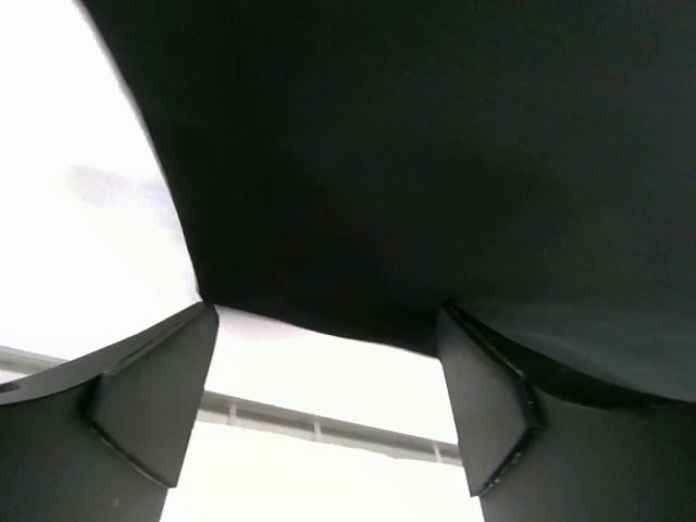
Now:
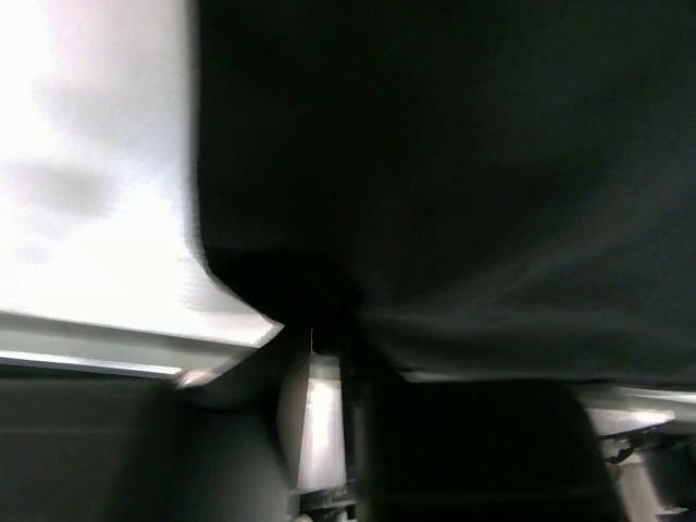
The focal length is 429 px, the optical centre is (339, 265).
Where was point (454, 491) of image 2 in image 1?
on the gripper
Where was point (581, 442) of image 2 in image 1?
on the gripper
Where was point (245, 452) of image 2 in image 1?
on the gripper
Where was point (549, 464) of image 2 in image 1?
on the gripper
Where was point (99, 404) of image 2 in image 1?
on the gripper
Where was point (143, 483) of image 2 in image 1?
on the gripper
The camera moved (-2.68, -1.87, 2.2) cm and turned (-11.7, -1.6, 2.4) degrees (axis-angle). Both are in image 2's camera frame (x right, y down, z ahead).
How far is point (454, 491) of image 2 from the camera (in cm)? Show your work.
Match in image 1: it moves with the camera, so can't triangulate
Depth ~ 3.9 cm
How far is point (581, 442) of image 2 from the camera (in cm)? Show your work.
Match in image 1: it moves with the camera, so can't triangulate
Depth ~ 3.1 cm
